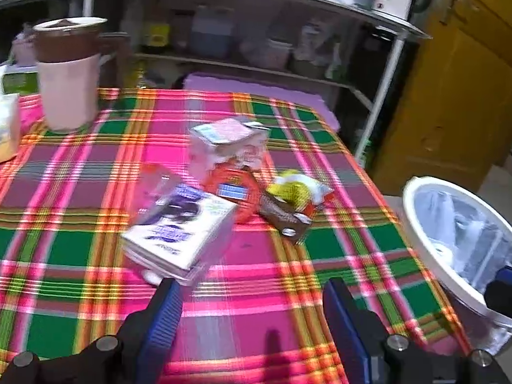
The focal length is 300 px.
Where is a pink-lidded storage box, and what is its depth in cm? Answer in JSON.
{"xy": [237, 139], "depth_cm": 27.4}
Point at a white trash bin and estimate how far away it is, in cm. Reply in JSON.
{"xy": [464, 241], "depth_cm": 40.4}
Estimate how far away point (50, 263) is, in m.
0.186
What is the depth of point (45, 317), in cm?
15.4
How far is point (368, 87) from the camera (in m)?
1.122
